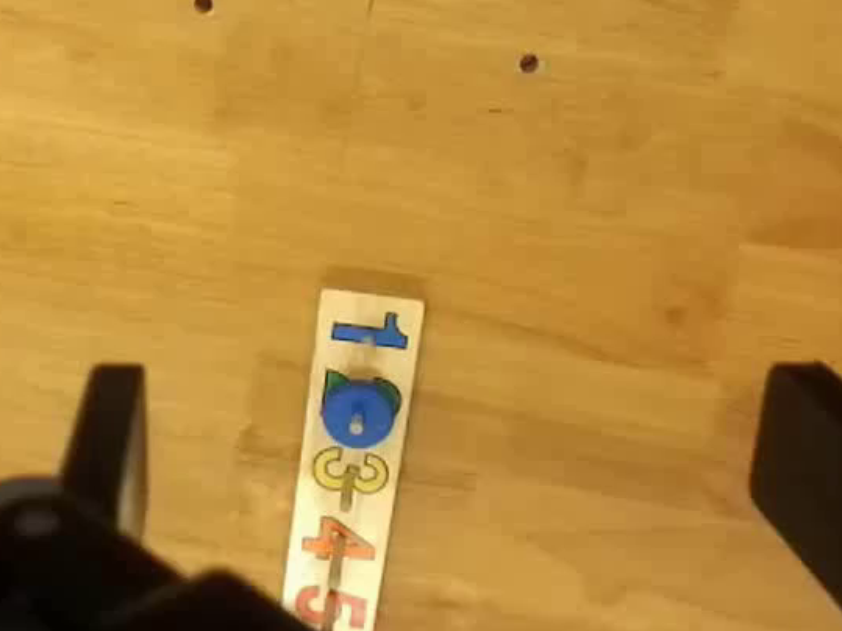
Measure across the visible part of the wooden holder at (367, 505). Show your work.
True size ≈ 5.5 cm
Edges: (299, 459), (398, 472)
Apparent size = √((398 - 299)² + (472 - 459)²) = 100 px
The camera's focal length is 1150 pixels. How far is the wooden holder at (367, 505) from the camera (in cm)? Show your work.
Depth = focal length × true size / apparent size = 1150 × 5.5 / 100 = 63.2 cm
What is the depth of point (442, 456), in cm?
62.4
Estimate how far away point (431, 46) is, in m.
0.549
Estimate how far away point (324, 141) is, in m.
0.573
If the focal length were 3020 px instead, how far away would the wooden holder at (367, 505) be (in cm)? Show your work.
Depth = focal length × true size / apparent size = 3020 × 5.5 / 100 = 166.1 cm
